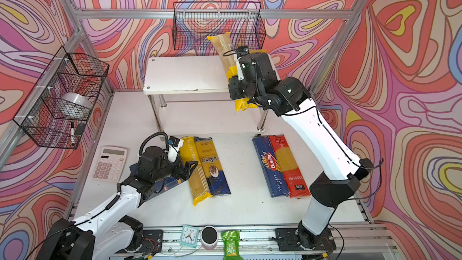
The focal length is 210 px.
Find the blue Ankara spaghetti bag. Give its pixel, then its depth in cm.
(217, 185), 86.1 cm
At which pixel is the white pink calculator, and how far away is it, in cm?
(109, 167), 90.4 cm
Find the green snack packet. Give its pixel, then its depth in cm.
(232, 239), 74.3 cm
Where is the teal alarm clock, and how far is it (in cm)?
(189, 234), 74.3 cm
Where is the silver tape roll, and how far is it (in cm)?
(72, 97), 75.2 cm
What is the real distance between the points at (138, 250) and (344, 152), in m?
0.708
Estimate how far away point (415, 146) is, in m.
0.664
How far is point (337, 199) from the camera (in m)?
0.464
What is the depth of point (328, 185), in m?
0.470
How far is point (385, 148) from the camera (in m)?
0.773
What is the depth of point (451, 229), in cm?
57.0
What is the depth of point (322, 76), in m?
1.197
